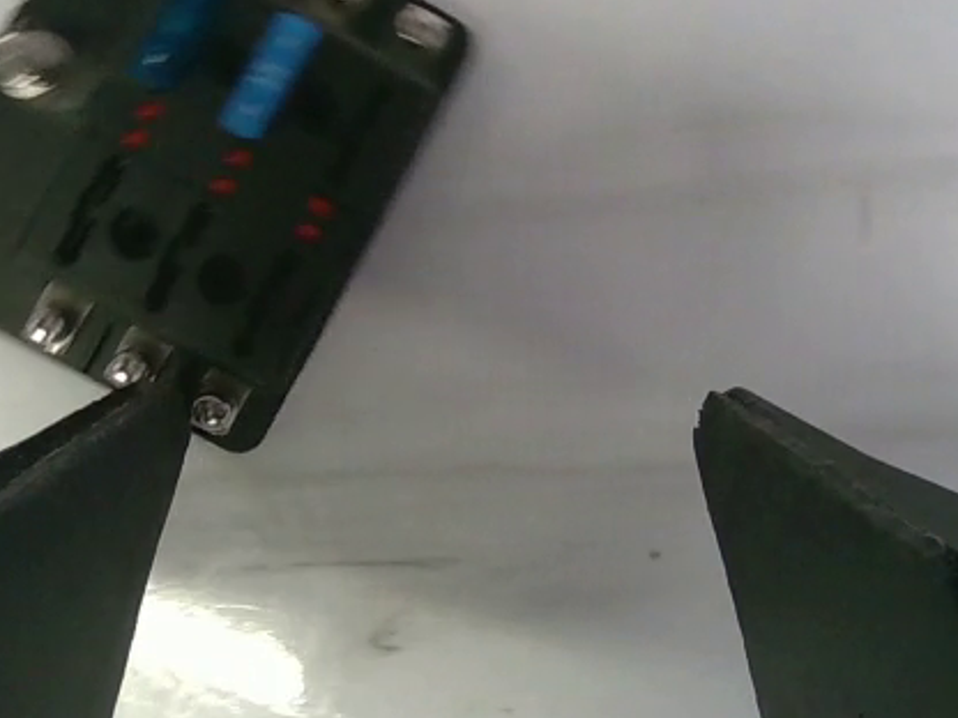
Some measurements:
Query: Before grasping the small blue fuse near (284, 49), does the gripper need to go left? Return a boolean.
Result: true
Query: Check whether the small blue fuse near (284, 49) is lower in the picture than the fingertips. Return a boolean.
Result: False.
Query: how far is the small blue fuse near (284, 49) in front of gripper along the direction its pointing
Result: 4.9 cm ahead.
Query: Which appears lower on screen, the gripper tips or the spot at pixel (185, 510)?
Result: In the photo, the spot at pixel (185, 510) appears lower than the gripper tips.
